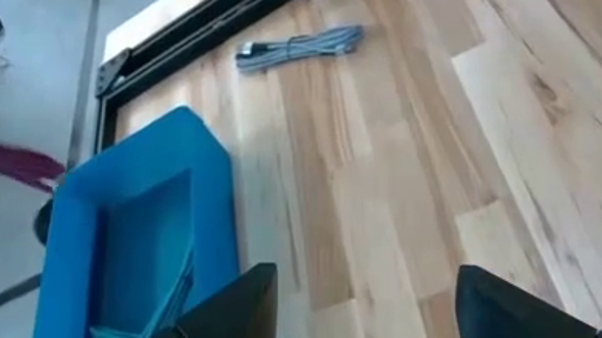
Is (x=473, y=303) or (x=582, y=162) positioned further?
(x=582, y=162)

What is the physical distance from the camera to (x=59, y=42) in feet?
10.578

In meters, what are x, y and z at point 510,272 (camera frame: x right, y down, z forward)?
(0.137, 0.068, 0.316)

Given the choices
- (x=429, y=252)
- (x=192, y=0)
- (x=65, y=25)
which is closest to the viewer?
(x=429, y=252)

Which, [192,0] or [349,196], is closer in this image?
[349,196]

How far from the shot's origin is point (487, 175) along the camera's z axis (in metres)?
0.360

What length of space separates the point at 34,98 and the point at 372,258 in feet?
10.315

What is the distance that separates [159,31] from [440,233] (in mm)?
497

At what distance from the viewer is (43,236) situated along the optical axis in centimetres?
54.9

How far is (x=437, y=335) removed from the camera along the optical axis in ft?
1.053

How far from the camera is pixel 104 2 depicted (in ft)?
10.425

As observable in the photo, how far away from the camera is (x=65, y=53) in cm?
311.1

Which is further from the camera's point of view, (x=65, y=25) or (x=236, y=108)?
(x=65, y=25)

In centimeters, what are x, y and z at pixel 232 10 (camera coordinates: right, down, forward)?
(-8.2, -19.1, 62.6)

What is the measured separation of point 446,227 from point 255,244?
0.569 feet

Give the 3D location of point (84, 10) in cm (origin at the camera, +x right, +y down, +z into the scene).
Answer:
(-135.3, -98.8, 327.8)

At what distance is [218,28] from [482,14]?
1.046ft

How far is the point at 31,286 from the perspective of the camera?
2155 mm

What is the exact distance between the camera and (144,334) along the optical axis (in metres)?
0.420

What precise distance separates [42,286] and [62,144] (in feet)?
7.741

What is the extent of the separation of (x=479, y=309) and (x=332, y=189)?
0.342 metres

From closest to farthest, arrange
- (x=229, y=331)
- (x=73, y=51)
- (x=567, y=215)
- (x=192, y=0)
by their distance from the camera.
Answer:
(x=229, y=331) < (x=567, y=215) < (x=192, y=0) < (x=73, y=51)

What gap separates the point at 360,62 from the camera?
48.8cm
